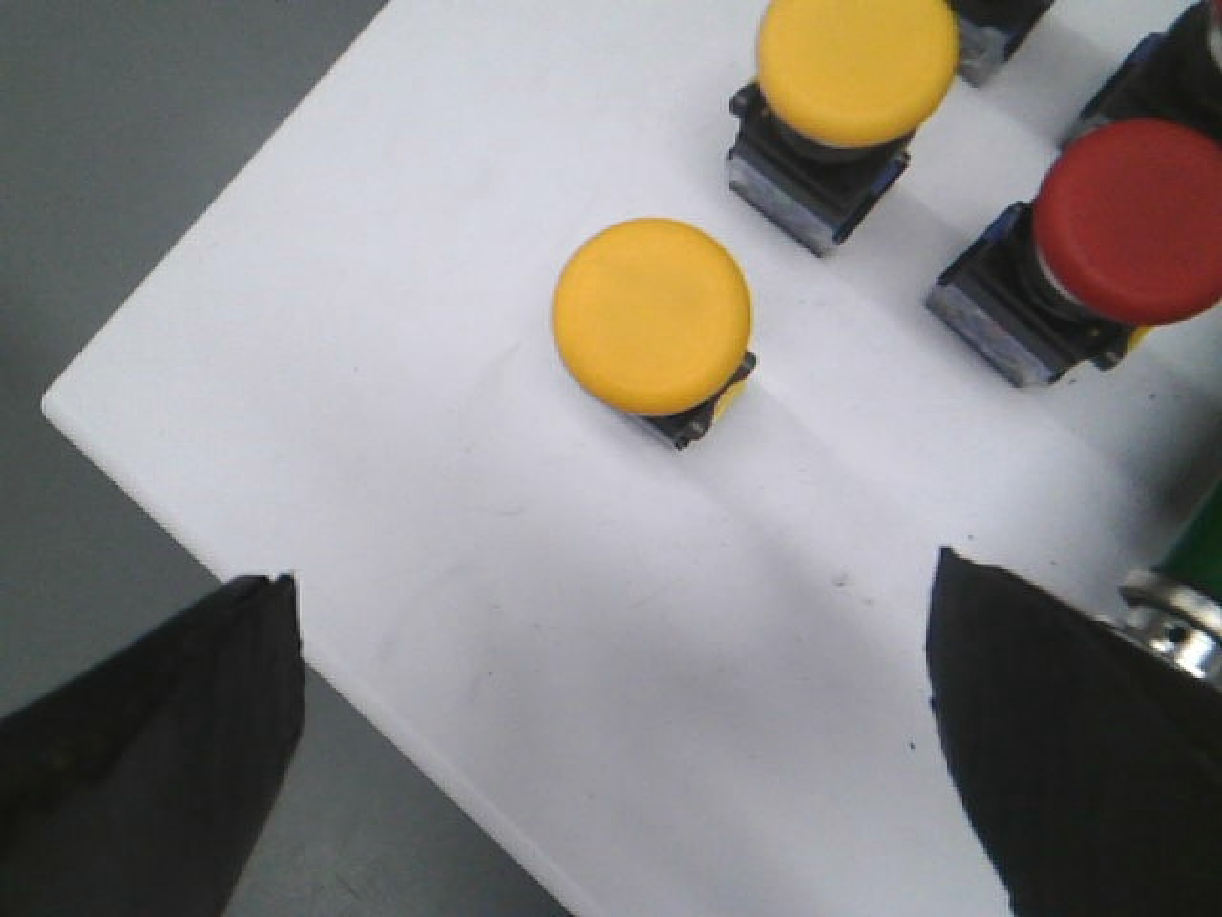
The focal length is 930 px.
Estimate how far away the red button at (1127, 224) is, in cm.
17.2
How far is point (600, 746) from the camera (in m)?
0.236
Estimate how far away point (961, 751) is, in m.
0.103
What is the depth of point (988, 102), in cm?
25.0
